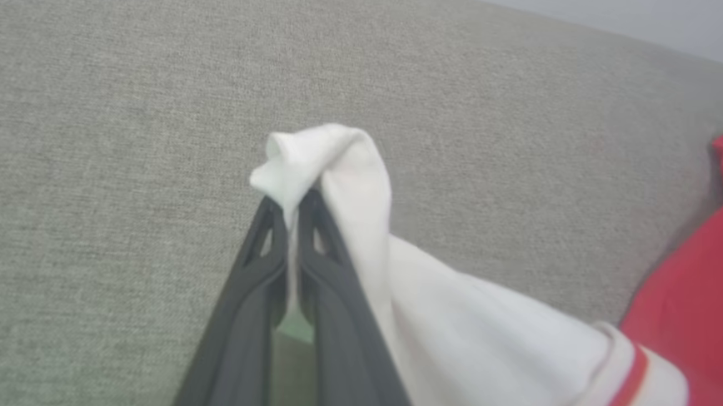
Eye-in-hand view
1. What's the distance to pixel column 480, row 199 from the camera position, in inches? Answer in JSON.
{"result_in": 7.4}
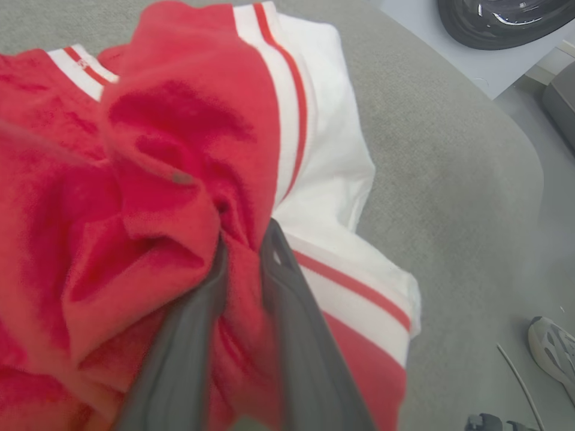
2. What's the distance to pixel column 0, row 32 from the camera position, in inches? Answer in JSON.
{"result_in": 5.5}
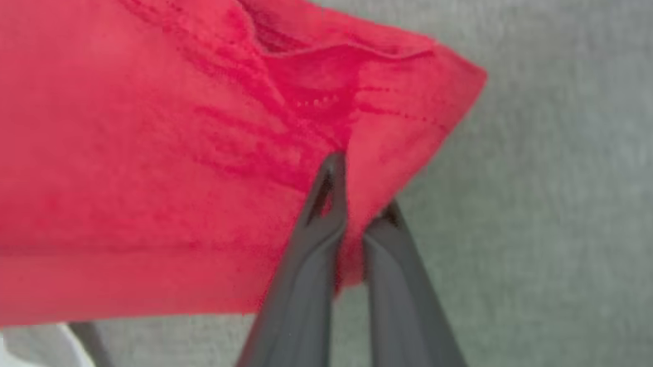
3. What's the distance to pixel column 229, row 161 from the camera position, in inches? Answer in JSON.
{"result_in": 4.9}
